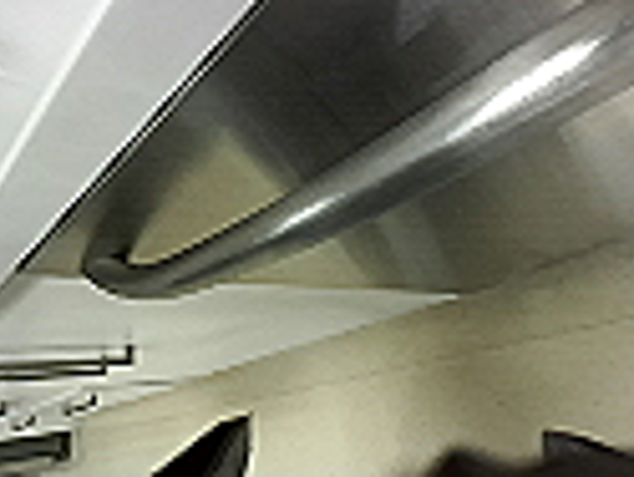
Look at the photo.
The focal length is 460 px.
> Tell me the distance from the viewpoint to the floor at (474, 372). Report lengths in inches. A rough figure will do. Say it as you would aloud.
Thirty-six inches.
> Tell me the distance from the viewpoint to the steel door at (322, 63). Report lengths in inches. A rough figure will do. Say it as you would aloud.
Eight inches.
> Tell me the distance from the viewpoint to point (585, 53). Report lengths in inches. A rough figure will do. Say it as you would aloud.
Five inches.
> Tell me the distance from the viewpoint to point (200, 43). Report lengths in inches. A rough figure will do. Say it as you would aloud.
Seven inches.
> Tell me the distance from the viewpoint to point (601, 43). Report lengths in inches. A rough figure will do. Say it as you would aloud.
Five inches.
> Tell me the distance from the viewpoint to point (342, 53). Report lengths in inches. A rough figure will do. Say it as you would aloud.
Eight inches.
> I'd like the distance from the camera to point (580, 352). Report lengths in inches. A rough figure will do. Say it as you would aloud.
Thirty-one inches.
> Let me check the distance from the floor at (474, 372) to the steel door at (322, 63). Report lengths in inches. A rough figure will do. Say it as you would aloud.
Thirty-four inches.
